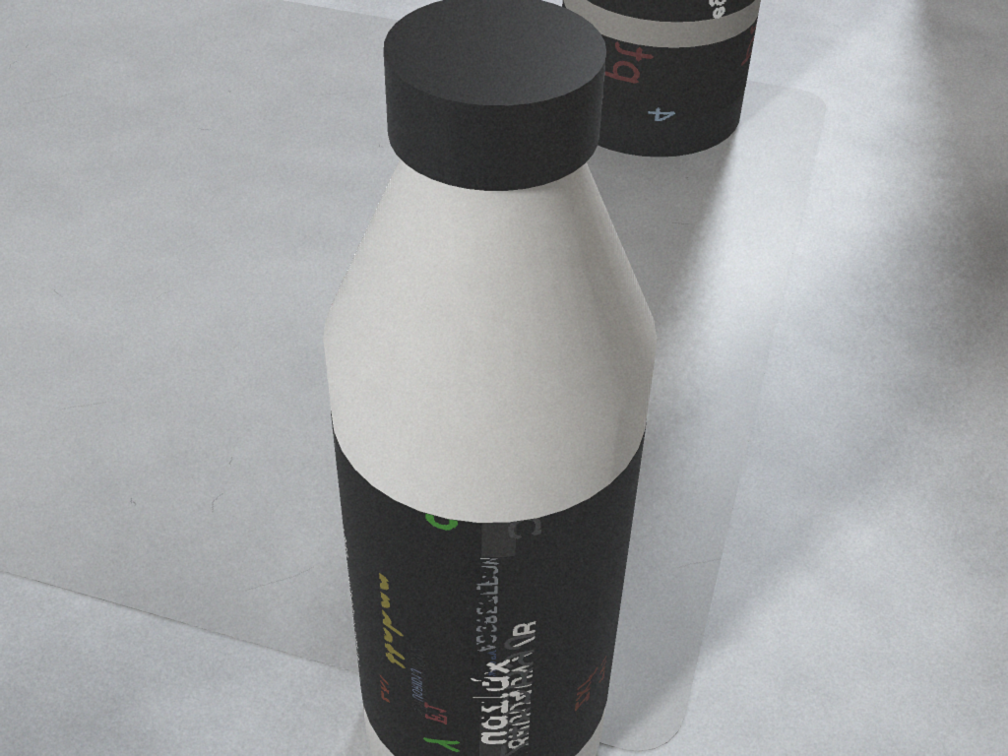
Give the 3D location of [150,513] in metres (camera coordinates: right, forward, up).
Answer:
(-0.092, 0.322, -0.035)

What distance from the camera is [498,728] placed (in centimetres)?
23.6

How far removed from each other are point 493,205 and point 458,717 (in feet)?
0.358

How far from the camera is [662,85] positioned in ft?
1.397

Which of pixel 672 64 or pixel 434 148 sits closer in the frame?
pixel 434 148

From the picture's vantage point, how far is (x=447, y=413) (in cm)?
18.1

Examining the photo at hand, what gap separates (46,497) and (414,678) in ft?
0.468

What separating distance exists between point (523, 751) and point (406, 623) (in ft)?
0.145

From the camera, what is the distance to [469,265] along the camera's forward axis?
17.3 centimetres

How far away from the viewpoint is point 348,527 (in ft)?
0.716

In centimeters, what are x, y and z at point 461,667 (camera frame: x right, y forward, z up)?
(-0.8, 22.2, -5.2)

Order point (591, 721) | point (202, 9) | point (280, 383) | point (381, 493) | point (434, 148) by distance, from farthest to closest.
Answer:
point (202, 9) > point (280, 383) > point (591, 721) > point (381, 493) > point (434, 148)

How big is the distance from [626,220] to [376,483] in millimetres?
239

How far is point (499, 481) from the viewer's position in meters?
0.187

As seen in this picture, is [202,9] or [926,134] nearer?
[926,134]

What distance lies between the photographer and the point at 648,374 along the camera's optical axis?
195 mm

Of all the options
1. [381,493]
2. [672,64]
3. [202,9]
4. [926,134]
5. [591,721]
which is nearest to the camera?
[381,493]

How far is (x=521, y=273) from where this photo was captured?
0.569 ft

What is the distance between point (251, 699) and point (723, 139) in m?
0.271

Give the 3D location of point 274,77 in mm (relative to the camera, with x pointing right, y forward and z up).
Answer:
(-89, 481, 117)

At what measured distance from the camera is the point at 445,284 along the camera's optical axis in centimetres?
17.5

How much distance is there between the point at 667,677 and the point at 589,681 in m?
0.054
